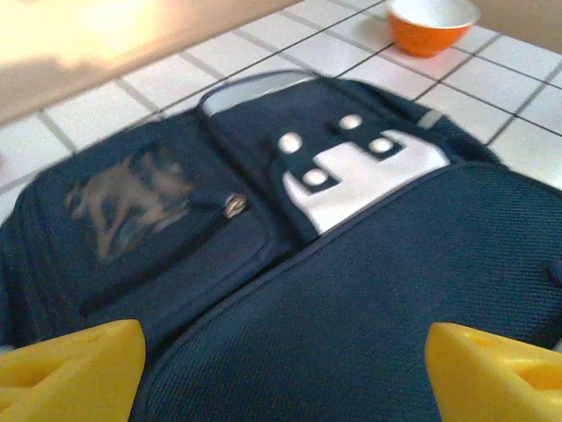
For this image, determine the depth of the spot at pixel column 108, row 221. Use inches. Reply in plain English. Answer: The depth of the spot at pixel column 108, row 221 is 8.6 in.
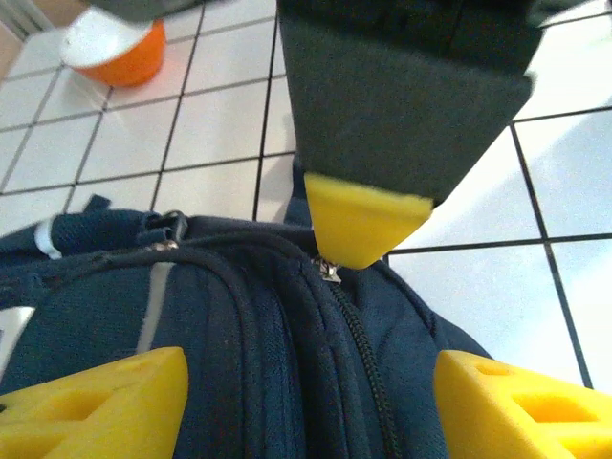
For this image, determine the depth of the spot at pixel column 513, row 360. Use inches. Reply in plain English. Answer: The depth of the spot at pixel column 513, row 360 is 8.3 in.
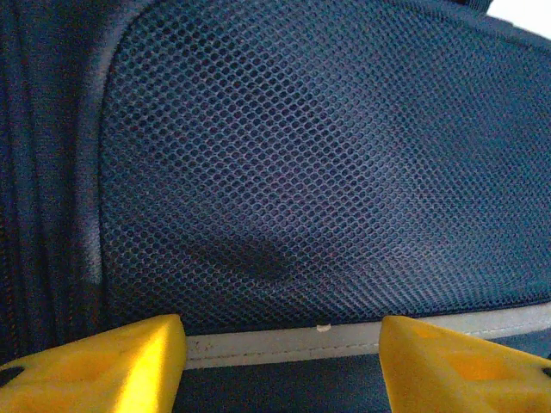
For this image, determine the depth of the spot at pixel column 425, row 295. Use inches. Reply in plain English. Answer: The depth of the spot at pixel column 425, row 295 is 4.8 in.
